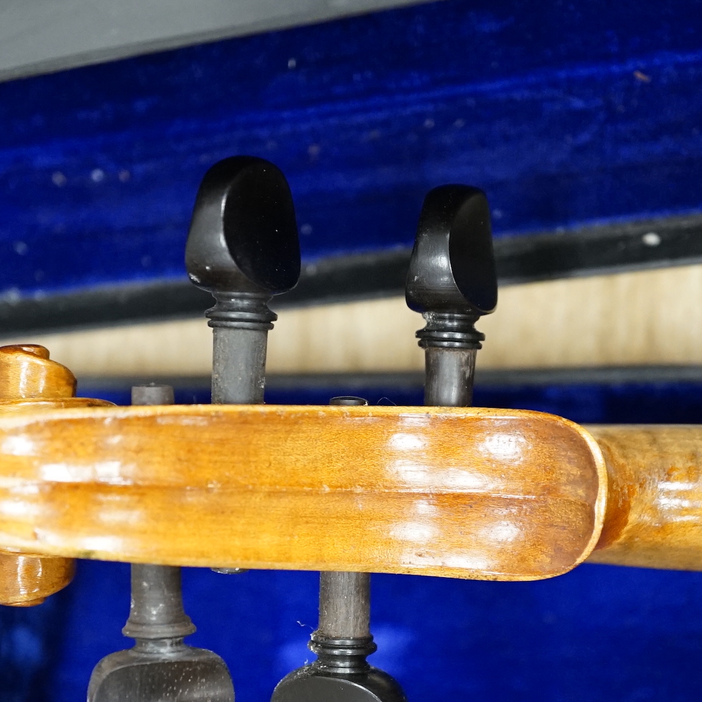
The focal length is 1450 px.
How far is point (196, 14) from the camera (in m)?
0.225
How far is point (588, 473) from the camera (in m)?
0.205
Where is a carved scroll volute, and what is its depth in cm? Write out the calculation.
Position in the image: (12, 398)
Endpoints: (26, 345), (26, 604)
Apparent size = 604 - 345 = 259 px
Physical size ≈ 4.0 cm
Distance = focal length × physical size / apparent size = 1450 × 4.0 / 259 = 22.4 cm
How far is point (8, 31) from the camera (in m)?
0.234
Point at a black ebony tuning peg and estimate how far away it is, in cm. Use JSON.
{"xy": [160, 673], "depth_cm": 23.0}
